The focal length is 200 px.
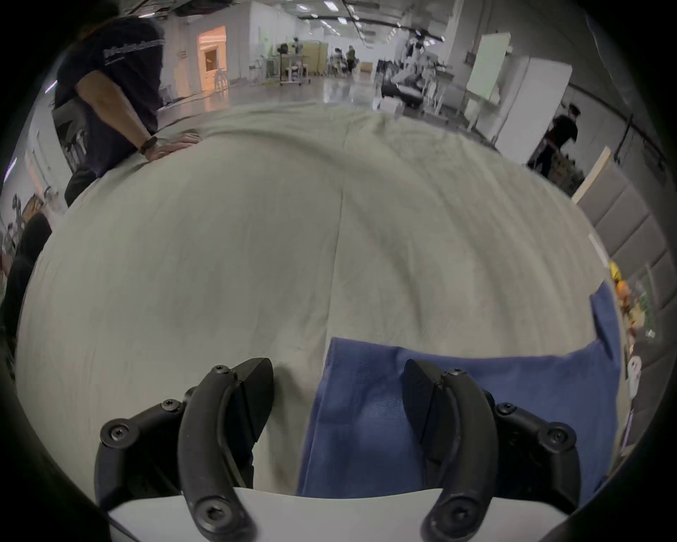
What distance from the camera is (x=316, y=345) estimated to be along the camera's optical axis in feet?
0.362

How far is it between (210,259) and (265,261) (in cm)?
4.7

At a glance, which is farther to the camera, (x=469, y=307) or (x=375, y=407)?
(x=469, y=307)

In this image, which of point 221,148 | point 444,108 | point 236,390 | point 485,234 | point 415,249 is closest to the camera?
point 236,390

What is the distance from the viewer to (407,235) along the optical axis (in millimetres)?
163

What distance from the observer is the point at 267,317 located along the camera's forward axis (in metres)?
0.117

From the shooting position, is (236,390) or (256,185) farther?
(256,185)

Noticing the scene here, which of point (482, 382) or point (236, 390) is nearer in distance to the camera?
point (236, 390)

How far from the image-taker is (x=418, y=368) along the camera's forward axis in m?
0.094

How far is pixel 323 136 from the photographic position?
264 mm

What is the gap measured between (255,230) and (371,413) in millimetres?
153

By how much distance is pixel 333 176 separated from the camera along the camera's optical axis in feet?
0.663

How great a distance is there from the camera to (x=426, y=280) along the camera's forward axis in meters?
0.140

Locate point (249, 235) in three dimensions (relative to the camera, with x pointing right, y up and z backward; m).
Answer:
(-0.072, 0.029, -0.150)

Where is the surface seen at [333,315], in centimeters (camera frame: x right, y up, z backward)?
(-0.3, -2.7, -12.1)

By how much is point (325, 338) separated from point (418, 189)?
0.622ft

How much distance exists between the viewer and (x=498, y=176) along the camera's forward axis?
0.295 meters

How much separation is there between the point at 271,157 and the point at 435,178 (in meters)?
0.216

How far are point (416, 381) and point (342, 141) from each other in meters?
0.303

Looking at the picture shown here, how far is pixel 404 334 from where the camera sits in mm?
117

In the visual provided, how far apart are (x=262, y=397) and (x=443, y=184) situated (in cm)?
28.6

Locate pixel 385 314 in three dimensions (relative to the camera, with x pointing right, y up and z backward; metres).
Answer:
(0.030, -0.027, -0.124)

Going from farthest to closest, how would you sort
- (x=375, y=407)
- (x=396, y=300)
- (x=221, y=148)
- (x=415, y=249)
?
(x=221, y=148) → (x=415, y=249) → (x=396, y=300) → (x=375, y=407)
